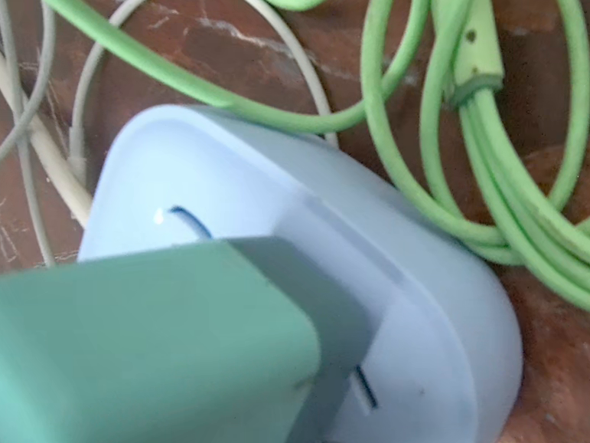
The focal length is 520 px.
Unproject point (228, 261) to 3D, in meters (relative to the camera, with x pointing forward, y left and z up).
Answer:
(0.079, 0.008, -0.005)

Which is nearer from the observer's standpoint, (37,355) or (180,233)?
(37,355)

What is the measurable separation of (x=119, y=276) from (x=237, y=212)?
3.4cm

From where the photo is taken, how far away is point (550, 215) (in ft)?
0.27

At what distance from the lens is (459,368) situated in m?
0.07

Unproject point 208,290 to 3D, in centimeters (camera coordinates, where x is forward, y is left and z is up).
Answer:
(7.3, 1.0, -0.8)

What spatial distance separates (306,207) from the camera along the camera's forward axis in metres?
0.09

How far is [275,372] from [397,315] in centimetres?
2.3

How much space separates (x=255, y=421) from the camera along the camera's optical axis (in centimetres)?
6.9

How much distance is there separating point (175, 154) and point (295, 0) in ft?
0.15

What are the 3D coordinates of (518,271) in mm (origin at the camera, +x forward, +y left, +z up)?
(98, -45, -10)

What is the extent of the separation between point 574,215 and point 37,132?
17.9cm

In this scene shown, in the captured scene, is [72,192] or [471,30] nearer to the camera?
[471,30]

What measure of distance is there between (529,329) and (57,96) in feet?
0.58

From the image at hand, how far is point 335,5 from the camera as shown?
124 mm

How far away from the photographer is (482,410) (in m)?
0.07

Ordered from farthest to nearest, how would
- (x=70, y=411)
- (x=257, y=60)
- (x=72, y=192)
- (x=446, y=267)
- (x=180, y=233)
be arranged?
(x=72, y=192), (x=257, y=60), (x=180, y=233), (x=446, y=267), (x=70, y=411)

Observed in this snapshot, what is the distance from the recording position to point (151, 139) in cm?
11.6

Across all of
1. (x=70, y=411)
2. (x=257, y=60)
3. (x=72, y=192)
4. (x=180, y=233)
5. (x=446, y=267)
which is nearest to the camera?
(x=70, y=411)

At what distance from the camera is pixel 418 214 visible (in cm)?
10.0

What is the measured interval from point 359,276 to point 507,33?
54mm

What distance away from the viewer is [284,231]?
0.09m
